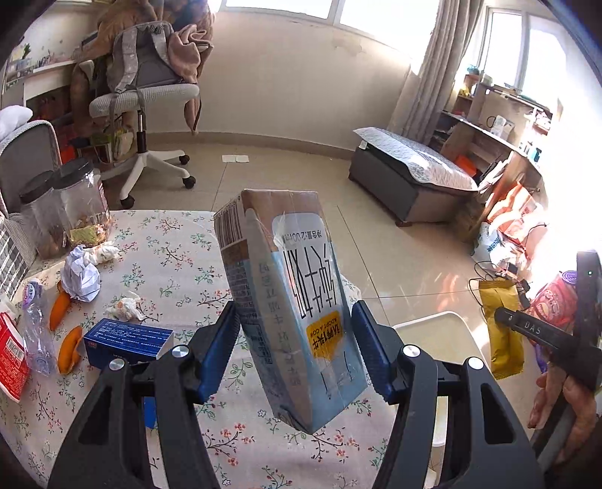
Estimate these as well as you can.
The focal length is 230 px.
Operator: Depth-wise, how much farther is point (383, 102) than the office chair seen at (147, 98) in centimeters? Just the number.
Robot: 88.0
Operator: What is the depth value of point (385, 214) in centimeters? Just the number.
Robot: 118.3
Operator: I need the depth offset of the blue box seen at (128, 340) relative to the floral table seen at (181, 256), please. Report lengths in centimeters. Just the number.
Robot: -17.0
